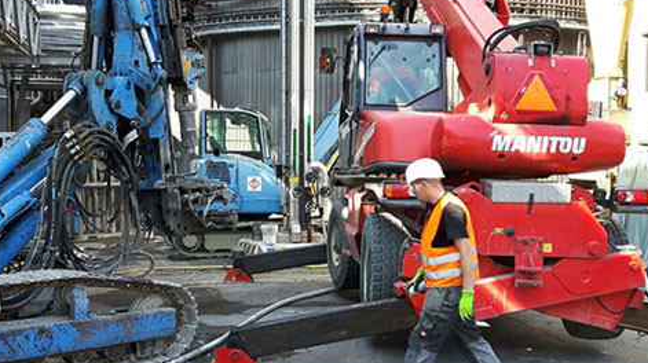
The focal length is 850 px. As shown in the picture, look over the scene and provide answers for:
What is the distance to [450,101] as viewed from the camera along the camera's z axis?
368 inches

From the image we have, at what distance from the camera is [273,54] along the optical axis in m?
21.4

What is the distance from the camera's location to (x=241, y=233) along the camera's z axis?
46.9ft

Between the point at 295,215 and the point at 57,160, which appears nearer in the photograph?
the point at 57,160

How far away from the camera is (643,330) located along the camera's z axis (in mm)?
6635

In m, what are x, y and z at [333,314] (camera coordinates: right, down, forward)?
(0.07, 0.97, 6.27)

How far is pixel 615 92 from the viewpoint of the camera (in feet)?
45.3

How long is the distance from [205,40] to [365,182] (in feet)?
51.8

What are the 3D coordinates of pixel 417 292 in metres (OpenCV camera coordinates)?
(0.66, 0.78, 6.03)

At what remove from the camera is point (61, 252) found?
692cm

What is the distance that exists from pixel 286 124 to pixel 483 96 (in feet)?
24.3

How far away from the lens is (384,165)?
22.9 feet

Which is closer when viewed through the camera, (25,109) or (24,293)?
(24,293)

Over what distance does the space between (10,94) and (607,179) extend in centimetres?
1691

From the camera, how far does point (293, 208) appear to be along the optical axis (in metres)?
13.9

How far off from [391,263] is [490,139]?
1444mm

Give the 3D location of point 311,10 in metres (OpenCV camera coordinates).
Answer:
(-0.21, -2.86, 14.23)

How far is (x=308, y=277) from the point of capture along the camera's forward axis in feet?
39.1

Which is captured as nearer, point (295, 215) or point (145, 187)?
point (145, 187)

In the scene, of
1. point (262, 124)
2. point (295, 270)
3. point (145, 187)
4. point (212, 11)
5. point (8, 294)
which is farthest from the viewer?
point (212, 11)

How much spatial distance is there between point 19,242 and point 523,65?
4244mm

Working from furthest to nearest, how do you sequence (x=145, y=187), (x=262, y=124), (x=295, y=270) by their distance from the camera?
(x=262, y=124), (x=295, y=270), (x=145, y=187)

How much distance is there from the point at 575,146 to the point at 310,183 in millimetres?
7759
